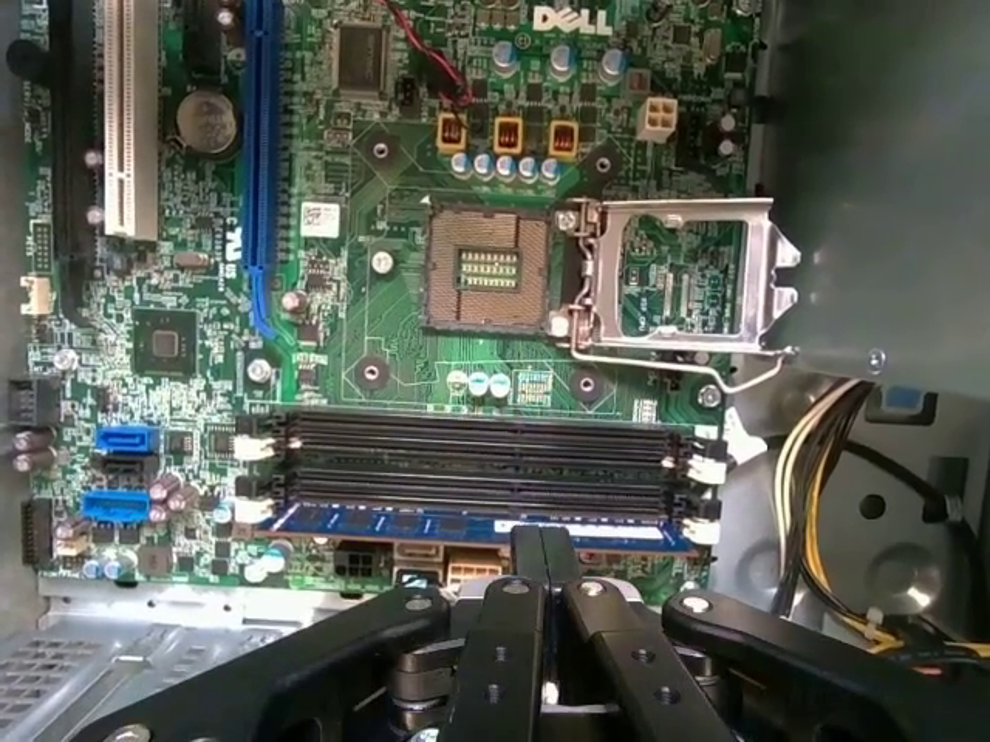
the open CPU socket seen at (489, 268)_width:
4.1 centimetres.
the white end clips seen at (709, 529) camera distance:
20.2 centimetres.
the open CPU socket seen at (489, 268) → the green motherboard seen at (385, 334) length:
4.2 centimetres.
